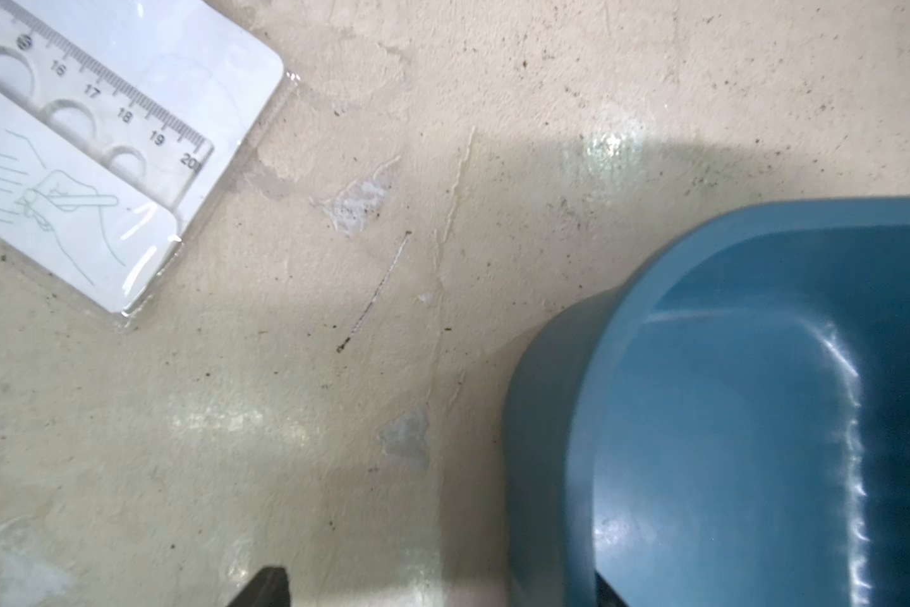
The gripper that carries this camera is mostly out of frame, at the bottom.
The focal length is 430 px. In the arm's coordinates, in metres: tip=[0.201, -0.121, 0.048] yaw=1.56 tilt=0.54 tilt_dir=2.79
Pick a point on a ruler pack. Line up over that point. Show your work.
Ruler pack: at (65, 102)
Spot straight below the gripper: (415, 530)
Offset right in the picture ≈ -0.092 m
Offset up in the picture ≈ 0.110 m
Picture right, in the arm's axes = (cos(yaw), sin(yaw)) = (cos(1.56), sin(1.56)) = (0.011, 1.000)
Picture up, in the arm's axes = (-sin(yaw), cos(yaw)) = (-1.000, 0.011)
Move = offset right × picture right + offset up × picture up = -0.092 × (0.011, 1.000) + 0.110 × (-1.000, 0.011) = (-0.111, -0.091) m
Target = tip + move = (0.201, -0.121) + (-0.111, -0.091) = (0.090, -0.212) m
Distance to move = √((-0.111)² + (-0.091)²) = 0.144 m
Lined up to begin with (within 0.02 m)? 0.144 ≥ 0.02, so no
